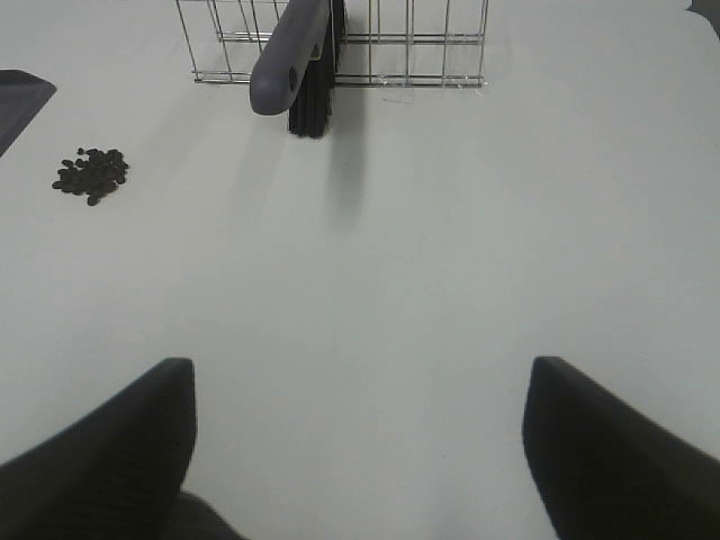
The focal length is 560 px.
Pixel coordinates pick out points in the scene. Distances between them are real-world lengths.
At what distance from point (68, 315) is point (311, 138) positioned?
0.252 m

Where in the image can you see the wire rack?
[416, 45]

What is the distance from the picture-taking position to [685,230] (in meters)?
0.443

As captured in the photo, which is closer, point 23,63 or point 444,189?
point 444,189

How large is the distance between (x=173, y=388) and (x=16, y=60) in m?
0.668

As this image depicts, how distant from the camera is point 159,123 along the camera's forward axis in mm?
550

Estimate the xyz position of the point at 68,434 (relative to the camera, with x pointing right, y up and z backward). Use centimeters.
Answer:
(-4.3, -2.7, -8.4)

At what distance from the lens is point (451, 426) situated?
0.353m

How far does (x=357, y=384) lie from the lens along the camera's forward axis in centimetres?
37.3

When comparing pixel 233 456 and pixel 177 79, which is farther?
pixel 177 79

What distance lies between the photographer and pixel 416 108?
1.802ft

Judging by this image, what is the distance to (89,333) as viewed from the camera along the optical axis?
0.406m

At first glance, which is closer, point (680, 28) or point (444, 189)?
point (444, 189)

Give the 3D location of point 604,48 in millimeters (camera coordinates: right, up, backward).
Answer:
(257, 212, -598)

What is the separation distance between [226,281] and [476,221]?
0.668 feet

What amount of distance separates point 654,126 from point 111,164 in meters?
0.495

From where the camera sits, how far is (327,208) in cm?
47.2

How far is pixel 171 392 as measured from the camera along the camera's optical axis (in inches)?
4.01
